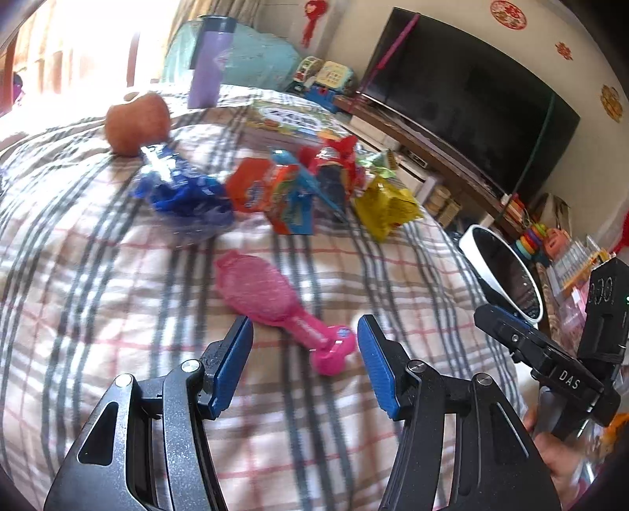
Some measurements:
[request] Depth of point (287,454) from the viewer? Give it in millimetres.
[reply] 101 millimetres
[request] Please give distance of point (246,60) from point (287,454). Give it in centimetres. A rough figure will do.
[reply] 185 centimetres
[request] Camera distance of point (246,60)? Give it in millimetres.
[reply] 1197 millimetres
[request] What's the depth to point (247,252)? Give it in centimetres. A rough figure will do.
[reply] 18 centimetres
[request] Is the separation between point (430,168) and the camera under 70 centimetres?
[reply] no
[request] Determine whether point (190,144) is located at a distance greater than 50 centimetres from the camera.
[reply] no
